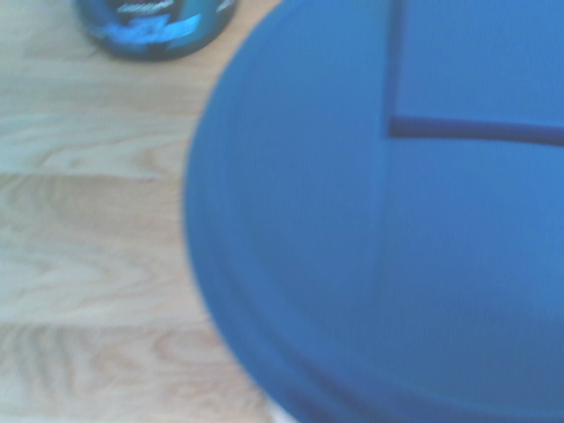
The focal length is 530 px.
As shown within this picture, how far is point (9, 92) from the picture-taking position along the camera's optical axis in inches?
15.36

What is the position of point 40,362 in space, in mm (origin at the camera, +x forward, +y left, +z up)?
(297, 134, -86)

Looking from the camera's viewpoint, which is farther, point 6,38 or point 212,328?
point 6,38

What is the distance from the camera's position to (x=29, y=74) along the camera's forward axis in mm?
398

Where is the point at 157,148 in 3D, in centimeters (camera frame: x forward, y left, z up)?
(36.4, 8.6, 4.0)

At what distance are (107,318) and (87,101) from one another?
16.4 centimetres

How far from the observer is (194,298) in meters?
0.313

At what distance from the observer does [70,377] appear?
29.3cm

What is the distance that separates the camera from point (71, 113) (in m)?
0.380

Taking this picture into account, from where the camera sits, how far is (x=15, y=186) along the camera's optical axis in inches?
13.85

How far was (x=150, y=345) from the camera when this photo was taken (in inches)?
11.82

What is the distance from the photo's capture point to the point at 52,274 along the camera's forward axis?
321 millimetres

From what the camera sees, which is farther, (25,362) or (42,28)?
(42,28)

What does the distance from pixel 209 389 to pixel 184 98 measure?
204 millimetres

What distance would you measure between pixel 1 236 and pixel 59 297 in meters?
0.059

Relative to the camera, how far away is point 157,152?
0.363 metres

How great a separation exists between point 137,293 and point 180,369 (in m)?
0.052

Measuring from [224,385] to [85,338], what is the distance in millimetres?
83

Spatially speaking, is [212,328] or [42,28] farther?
[42,28]

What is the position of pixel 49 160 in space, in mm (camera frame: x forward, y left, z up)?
(361, 156, 31)

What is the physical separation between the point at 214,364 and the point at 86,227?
120 mm
